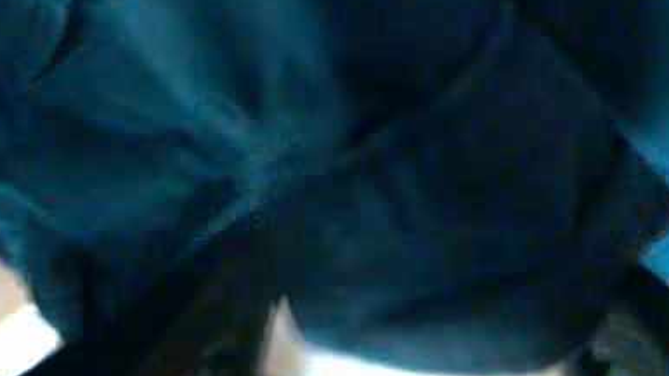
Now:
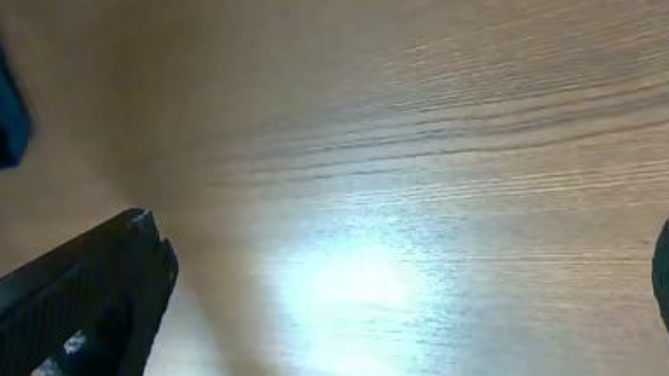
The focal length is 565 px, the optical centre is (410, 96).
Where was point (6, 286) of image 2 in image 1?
on the gripper
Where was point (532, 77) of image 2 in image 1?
out of view
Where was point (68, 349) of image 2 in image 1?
on the gripper
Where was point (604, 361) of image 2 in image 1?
out of view
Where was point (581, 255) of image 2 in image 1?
out of view
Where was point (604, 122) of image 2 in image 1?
out of view
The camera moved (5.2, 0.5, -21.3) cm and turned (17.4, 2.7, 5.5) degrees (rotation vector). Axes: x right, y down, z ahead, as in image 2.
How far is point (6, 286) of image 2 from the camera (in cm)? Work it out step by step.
In image 1: it moves with the camera, so can't triangulate
Estimated depth ≈ 6.6 cm
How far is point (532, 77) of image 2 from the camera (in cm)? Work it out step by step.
In image 1: out of view, so can't triangulate
Estimated depth ≈ 29.6 cm
